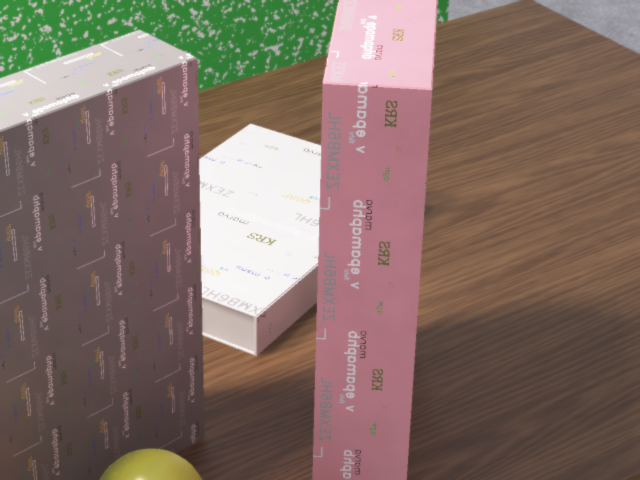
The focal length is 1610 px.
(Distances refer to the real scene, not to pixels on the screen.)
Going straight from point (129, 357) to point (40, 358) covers 69 mm.
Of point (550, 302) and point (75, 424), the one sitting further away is point (550, 302).
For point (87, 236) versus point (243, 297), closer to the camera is point (87, 236).
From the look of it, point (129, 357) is 960 mm from the camera.
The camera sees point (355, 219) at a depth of 841 mm.
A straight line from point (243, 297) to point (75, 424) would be 207 mm long.
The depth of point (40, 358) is 907 mm.
